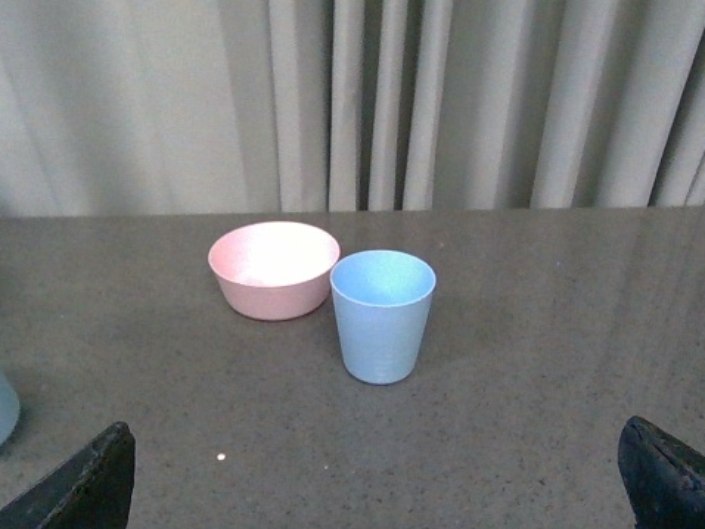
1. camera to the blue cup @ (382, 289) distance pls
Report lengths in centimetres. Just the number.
47.2
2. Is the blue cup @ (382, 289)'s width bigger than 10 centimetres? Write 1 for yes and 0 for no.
0
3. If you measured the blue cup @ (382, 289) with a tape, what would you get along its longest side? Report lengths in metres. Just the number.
0.104
